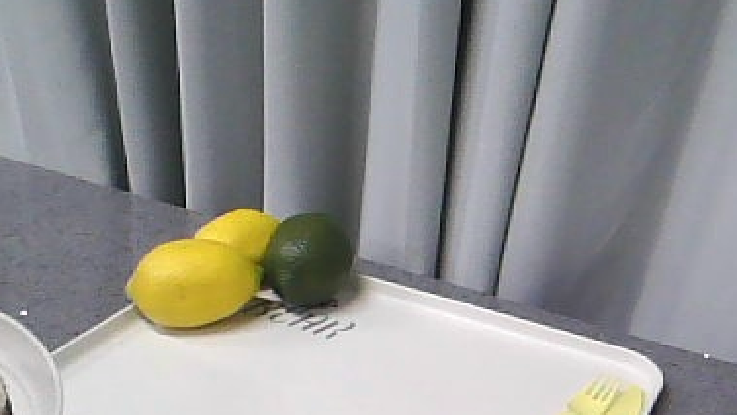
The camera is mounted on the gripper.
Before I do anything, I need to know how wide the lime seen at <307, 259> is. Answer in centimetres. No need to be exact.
7 centimetres
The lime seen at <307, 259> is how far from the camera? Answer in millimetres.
707 millimetres
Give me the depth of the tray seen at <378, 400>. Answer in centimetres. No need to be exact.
64 centimetres
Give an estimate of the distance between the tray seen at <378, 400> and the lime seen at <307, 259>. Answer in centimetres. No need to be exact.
13 centimetres
